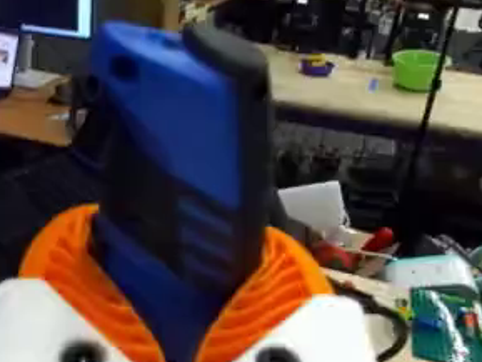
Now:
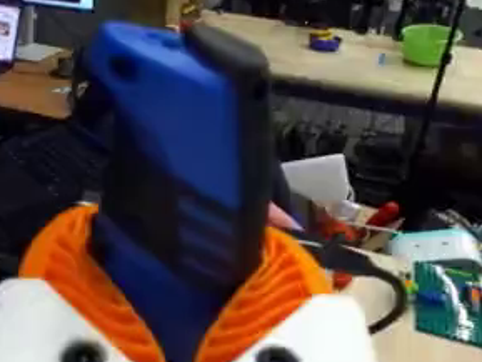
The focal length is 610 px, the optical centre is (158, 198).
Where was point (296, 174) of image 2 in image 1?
[292, 200]
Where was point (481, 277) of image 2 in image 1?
[475, 303]
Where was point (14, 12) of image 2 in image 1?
[12, 40]
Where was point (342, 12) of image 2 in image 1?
[333, 36]
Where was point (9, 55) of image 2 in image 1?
[7, 82]
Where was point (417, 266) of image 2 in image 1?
[413, 292]
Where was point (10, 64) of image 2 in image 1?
[9, 90]
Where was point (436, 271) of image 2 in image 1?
[431, 297]
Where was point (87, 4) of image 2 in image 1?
[84, 32]
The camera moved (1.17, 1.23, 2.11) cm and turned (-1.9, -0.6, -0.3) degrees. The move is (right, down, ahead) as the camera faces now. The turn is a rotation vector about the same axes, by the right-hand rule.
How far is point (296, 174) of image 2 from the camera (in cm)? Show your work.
In image 1: (292, 200)
Lens distortion: small
With the camera's turn undone = (292, 200) rotated by (1.9, 0.6, 0.3) degrees = (299, 180)
Parallax in y = 180 - 174 = 6 px, too small to triangulate
Estimated depth ~ 120.9 cm
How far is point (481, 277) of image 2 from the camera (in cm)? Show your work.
In image 1: (475, 303)
Lens distortion: small
With the camera's turn undone = (475, 303) rotated by (1.9, 0.6, 0.3) degrees = (481, 284)
Parallax in y = 284 - 277 = 7 px, too small to triangulate
Estimated depth ~ 86.3 cm
